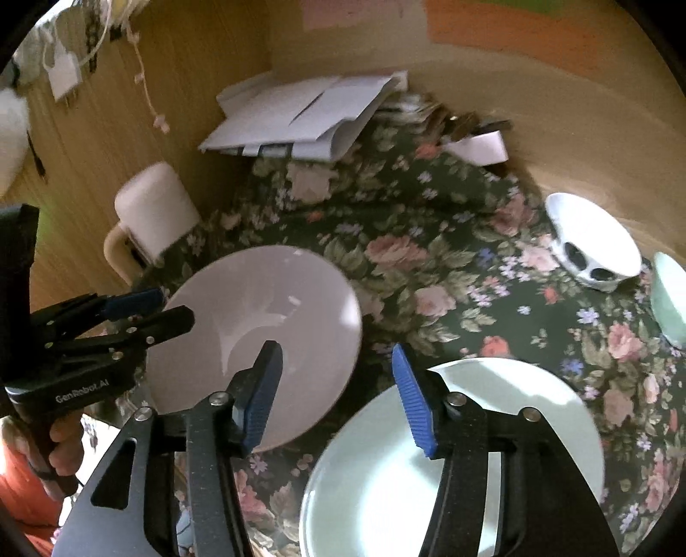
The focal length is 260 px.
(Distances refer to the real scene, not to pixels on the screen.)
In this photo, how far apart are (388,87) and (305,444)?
0.32 meters

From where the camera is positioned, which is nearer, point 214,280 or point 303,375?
point 303,375

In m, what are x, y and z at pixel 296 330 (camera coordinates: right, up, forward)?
(-0.030, -0.036, 0.202)

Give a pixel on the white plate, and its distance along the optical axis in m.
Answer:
(266,317), 0.217 m

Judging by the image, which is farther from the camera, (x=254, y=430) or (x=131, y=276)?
(x=131, y=276)

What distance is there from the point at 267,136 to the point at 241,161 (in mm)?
148

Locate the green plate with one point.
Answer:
(514, 411)

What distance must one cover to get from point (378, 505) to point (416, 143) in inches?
11.03

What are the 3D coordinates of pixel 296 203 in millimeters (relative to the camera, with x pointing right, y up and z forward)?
(-45, 94, 297)

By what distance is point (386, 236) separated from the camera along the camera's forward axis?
0.27 metres

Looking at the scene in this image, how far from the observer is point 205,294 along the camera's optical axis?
0.20m

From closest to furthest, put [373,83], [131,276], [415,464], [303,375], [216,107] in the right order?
[415,464] < [303,375] < [373,83] < [131,276] < [216,107]

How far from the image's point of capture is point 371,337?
203 millimetres

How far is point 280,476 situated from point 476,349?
0.558 ft

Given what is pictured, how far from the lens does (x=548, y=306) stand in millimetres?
182

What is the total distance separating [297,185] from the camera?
0.905 feet

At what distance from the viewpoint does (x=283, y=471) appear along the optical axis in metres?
0.14

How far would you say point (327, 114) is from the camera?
19.2cm

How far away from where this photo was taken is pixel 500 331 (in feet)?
0.60
